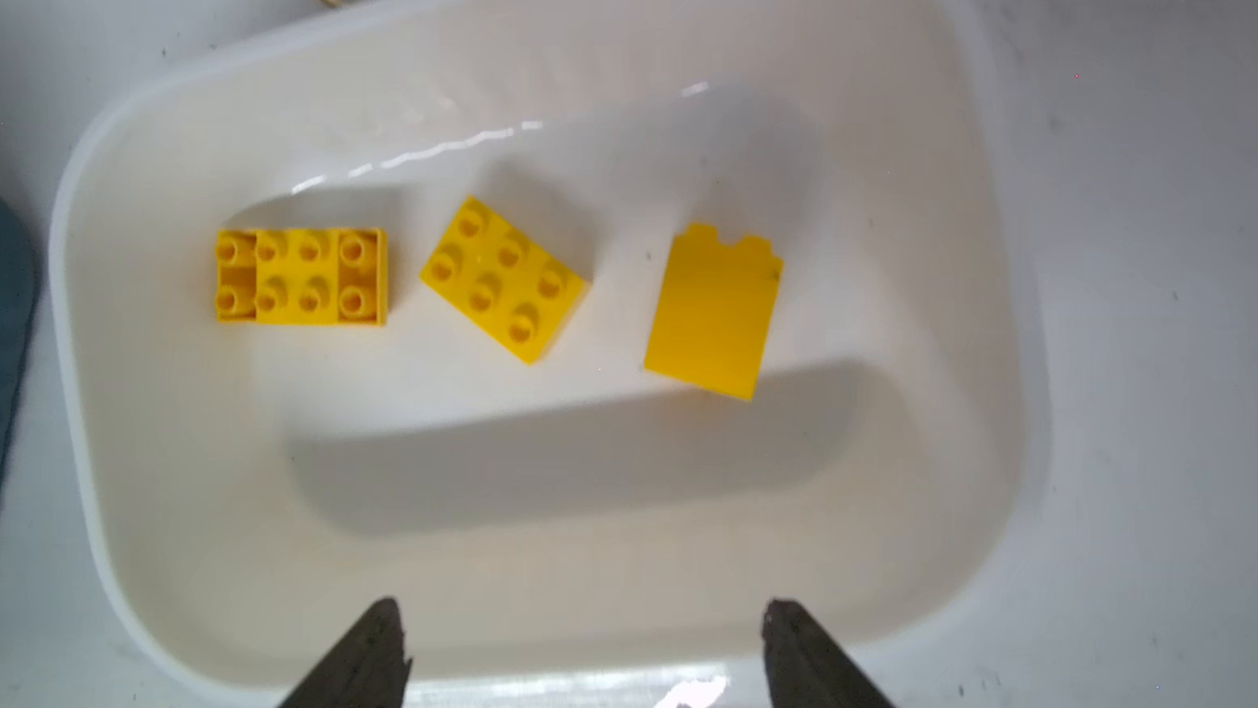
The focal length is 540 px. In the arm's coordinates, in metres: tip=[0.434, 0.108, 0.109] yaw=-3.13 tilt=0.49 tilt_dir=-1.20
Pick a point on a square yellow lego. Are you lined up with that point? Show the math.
Square yellow lego: at (490, 271)
Spot straight below the gripper: (621, 468)
Error right in the picture ≈ -0.040 m
Error up in the picture ≈ 0.063 m
Picture right, in the arm's axes = (cos(yaw), sin(yaw)) = (cos(-3.13), sin(-3.13)) = (-1.000, -0.012)
Picture up, in the arm's axes = (-sin(yaw), cos(yaw)) = (0.012, -1.000)
Move = error right × picture right + error up × picture up = -0.040 × (-1.000, -0.012) + 0.063 × (0.012, -1.000) = (0.041, -0.063) m
New position = tip + move = (0.434, 0.108) + (0.041, -0.063) = (0.475, 0.045) m
Distance to move = √(0.041² + (-0.063)²) = 0.075 m
Lined up (within 0.02 m)? 0.075 ≥ 0.02, so no
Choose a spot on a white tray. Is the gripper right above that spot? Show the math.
White tray: at (726, 63)
Spot straight below the gripper: (621, 468)
Error right in the picture ≈ 0.034 m
Error up in the picture ≈ 0.125 m
Picture right, in the arm's axes = (cos(yaw), sin(yaw)) = (cos(-3.13), sin(-3.13)) = (-1.000, -0.012)
Picture up, in the arm's axes = (-sin(yaw), cos(yaw)) = (0.012, -1.000)
Move = error right × picture right + error up × picture up = 0.034 × (-1.000, -0.012) + 0.125 × (0.012, -1.000) = (-0.033, -0.125) m
New position = tip + move = (0.434, 0.108) + (-0.033, -0.125) = (0.401, -0.017) m
Distance to move = √((-0.033)² + (-0.125)²) = 0.129 m
Lined up (within 0.02 m)? 0.129 ≥ 0.02, so no
